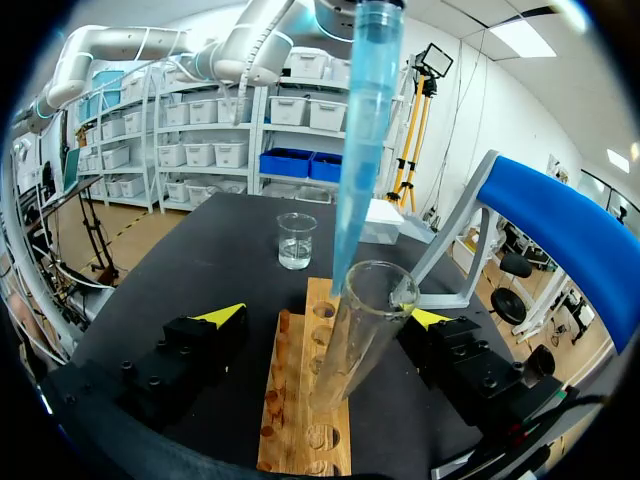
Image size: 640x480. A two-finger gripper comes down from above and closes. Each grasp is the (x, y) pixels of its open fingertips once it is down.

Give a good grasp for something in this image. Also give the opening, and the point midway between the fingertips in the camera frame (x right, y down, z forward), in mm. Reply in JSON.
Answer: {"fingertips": [[270, 234], [320, 239]], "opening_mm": 87, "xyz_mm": [-49, 6, 362]}

